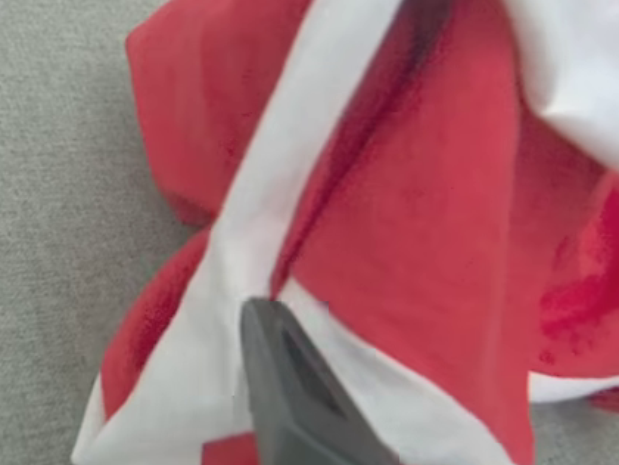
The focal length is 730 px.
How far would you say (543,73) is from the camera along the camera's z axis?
0.389 feet

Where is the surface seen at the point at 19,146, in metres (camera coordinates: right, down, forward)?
(-0.074, -0.023, 0.177)

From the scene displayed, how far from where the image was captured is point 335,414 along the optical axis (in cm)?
8.4

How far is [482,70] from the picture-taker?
0.366 feet

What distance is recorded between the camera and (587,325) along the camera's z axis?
0.188 meters

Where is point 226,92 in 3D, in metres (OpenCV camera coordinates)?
(-0.017, -0.029, 0.151)

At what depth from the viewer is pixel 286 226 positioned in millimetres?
112

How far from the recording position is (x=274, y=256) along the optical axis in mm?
114

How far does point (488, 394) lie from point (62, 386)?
82 mm

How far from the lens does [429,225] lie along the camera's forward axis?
111mm

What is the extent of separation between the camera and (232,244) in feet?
0.370

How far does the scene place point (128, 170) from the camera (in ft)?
0.634

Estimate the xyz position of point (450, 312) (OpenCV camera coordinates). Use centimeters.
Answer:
(1.9, 1.1, 11.4)
